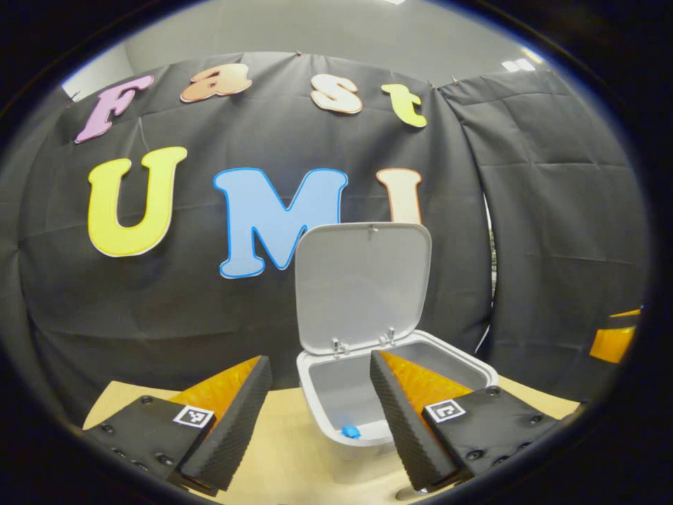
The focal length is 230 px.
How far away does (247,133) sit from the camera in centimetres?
54.3

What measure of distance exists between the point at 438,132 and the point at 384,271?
68.7cm

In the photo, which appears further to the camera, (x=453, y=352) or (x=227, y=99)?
(x=227, y=99)

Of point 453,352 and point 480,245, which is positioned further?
point 480,245

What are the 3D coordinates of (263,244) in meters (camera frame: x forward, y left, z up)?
(0.578, 0.194, 0.025)

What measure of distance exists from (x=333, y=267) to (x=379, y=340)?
5.94 inches

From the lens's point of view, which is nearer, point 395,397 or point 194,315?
point 395,397

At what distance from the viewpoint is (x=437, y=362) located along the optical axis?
284 millimetres

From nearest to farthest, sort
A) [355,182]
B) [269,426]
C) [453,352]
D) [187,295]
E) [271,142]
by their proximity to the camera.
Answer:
[453,352] → [269,426] → [187,295] → [271,142] → [355,182]

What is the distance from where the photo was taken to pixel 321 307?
0.287 metres

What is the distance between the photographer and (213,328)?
0.521 meters

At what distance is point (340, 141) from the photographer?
0.650m

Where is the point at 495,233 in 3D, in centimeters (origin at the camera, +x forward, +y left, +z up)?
(64.6, -56.3, 7.7)

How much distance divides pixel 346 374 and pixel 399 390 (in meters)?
0.255

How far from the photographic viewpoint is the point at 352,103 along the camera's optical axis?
588 millimetres

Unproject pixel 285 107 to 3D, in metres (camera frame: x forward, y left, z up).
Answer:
(0.582, 0.150, 0.544)

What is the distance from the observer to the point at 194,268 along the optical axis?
50.0cm

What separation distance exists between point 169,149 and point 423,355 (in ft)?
2.712

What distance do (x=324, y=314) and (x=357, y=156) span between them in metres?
0.588

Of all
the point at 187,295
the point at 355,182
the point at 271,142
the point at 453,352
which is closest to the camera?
the point at 453,352

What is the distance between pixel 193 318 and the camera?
0.497m

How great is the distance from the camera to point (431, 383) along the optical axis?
88 mm

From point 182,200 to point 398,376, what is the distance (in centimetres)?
62.7
